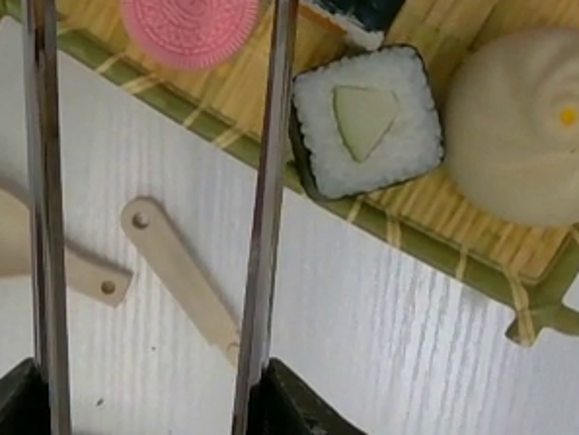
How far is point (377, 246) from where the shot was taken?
273 mm

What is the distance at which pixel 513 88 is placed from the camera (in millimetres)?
229

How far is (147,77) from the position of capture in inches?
9.85

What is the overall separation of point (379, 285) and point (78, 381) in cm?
11.5

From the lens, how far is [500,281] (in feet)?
0.83

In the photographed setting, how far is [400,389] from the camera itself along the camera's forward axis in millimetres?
280

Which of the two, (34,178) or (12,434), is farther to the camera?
(34,178)

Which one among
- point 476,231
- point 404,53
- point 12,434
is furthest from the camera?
point 476,231

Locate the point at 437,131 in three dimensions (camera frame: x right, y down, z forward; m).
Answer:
(0.043, -0.025, 0.238)

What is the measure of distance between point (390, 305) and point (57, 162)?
0.420ft

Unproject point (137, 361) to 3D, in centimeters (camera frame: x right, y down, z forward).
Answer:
(-5.6, 5.3, 27.5)

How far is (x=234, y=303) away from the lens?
0.897 ft

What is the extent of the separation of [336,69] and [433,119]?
32 mm

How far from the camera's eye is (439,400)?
0.28 meters

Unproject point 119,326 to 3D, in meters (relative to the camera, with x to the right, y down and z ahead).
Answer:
(-0.062, 0.040, 0.273)

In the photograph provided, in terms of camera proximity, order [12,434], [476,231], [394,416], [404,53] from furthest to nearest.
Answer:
[394,416], [476,231], [404,53], [12,434]

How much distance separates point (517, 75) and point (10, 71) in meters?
0.16

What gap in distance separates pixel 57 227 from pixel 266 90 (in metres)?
0.09

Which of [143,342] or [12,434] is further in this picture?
[143,342]

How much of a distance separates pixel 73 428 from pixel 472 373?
0.484ft

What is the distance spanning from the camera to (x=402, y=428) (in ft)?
0.93

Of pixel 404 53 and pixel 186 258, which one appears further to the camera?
pixel 186 258

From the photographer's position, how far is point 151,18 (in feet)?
0.80
